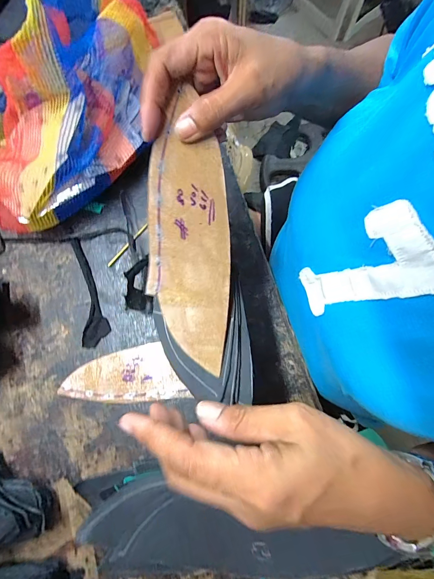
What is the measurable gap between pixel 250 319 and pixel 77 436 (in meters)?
0.233

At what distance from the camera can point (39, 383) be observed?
341 mm

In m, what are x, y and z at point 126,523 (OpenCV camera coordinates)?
(-0.076, 0.195, 0.248)

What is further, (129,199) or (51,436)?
(129,199)

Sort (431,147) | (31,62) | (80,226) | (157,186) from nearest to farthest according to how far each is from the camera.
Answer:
1. (431,147)
2. (157,186)
3. (31,62)
4. (80,226)

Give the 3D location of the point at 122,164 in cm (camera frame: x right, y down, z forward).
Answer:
(-11.2, -14.8, 35.4)

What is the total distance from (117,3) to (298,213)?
30.8 centimetres

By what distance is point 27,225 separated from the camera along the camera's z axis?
34.1 cm

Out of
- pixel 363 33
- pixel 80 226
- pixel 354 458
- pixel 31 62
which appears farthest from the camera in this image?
pixel 363 33

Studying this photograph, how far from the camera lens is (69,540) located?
1.012 feet

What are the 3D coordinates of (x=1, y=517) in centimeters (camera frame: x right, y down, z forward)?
(-18.1, 19.2, 25.0)

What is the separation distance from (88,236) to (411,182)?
33.9 cm

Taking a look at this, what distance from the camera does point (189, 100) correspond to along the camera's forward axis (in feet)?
0.708

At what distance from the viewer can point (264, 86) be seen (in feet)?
0.657

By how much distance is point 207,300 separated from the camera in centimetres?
24.3

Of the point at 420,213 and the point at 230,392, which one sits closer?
the point at 420,213

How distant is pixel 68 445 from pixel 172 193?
0.961ft

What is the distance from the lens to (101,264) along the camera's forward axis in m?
0.369

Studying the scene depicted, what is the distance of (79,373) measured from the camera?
1.113 ft

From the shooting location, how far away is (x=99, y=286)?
0.362m

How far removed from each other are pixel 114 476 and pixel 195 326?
209 mm

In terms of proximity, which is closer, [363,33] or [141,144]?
[141,144]

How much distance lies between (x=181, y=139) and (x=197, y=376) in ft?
0.592
